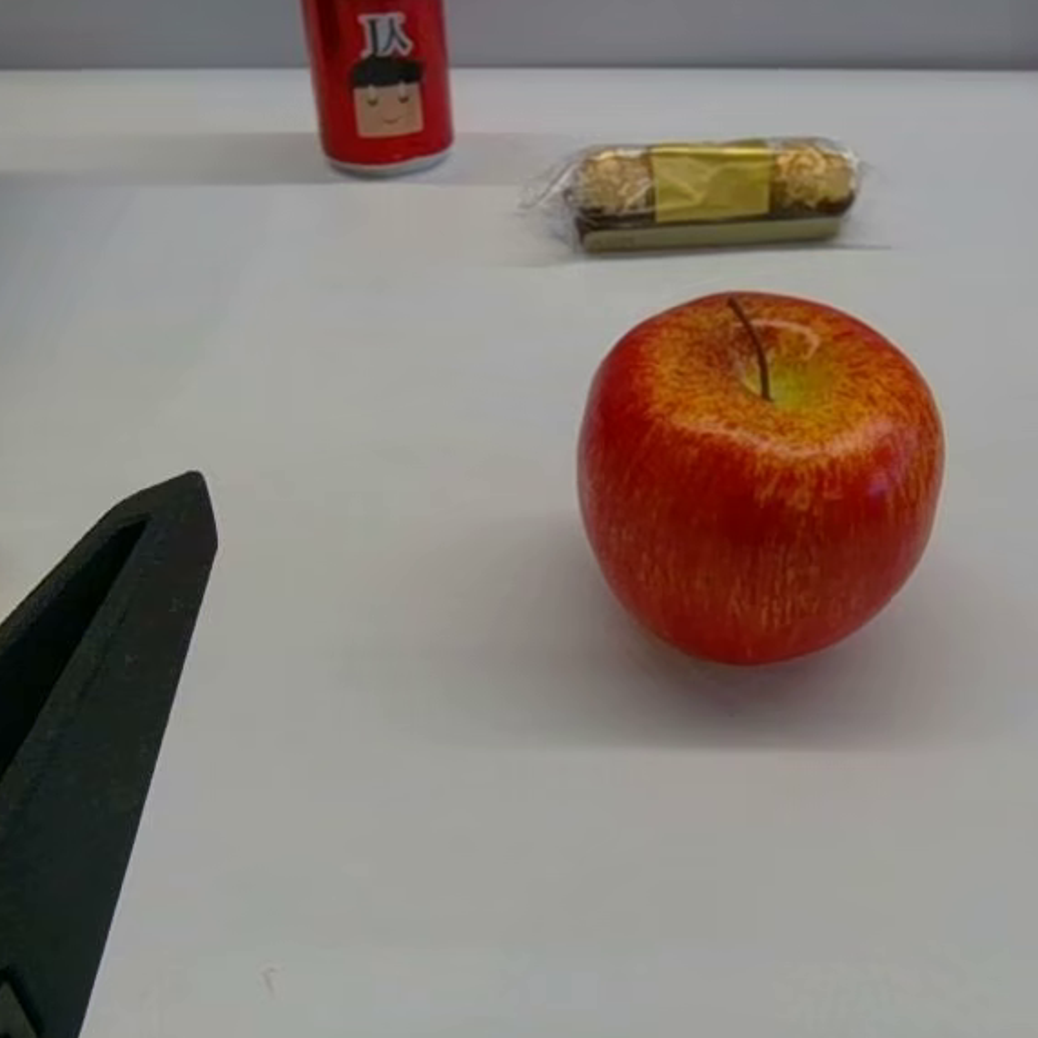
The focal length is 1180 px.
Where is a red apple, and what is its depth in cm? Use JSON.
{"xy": [759, 472], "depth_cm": 23.7}
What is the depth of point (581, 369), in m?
0.393
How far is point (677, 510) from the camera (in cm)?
24.6
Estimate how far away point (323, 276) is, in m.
0.447
